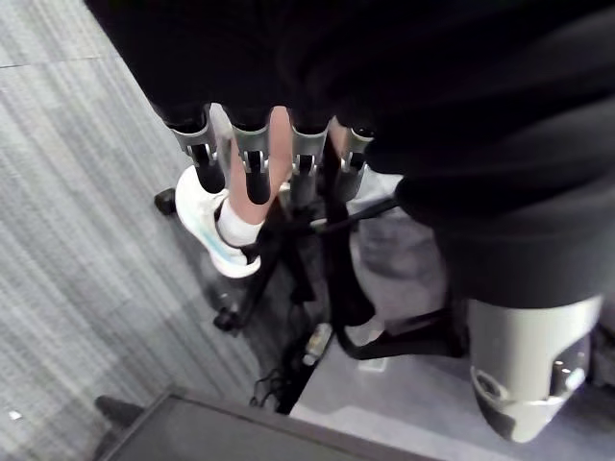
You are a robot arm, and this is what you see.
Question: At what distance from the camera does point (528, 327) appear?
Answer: Roughly 79 millimeters.

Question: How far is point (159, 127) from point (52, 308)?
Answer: Best guess: 409 millimeters.

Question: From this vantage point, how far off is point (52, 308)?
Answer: Somewhere near 493 millimeters.

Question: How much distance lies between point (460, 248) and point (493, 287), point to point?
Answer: About 14 millimeters apart.

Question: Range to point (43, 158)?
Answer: 496 millimeters from the camera.

